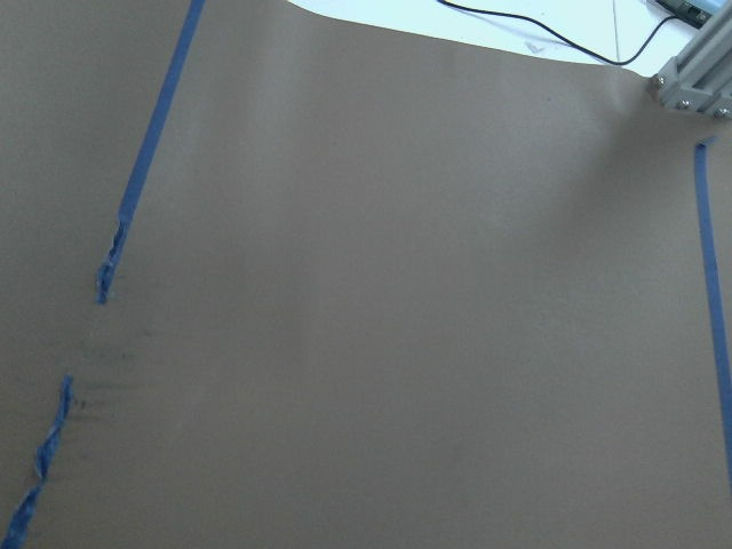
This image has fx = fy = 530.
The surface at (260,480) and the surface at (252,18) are 33.0 cm apart.
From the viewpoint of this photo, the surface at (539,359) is 33.6 cm away.
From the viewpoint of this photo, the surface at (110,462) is 28.5 cm away.
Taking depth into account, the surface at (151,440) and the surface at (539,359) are 23.4 cm apart.
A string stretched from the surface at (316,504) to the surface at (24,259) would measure 22.5 cm.
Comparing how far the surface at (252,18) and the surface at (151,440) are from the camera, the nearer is the surface at (151,440).
